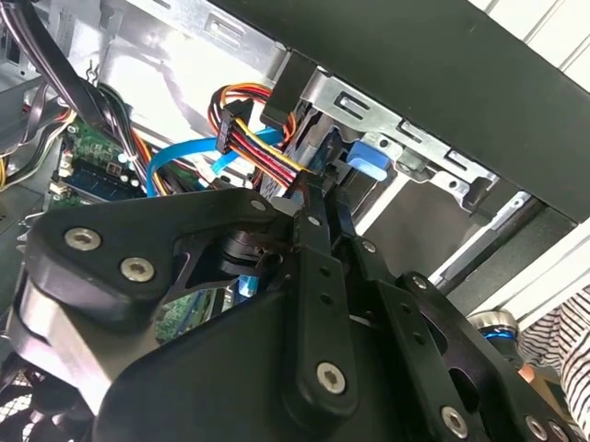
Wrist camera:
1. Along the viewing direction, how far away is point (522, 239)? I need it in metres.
0.148 m.
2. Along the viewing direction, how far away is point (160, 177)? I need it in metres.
0.256 m.
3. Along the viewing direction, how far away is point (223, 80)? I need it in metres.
0.283 m.
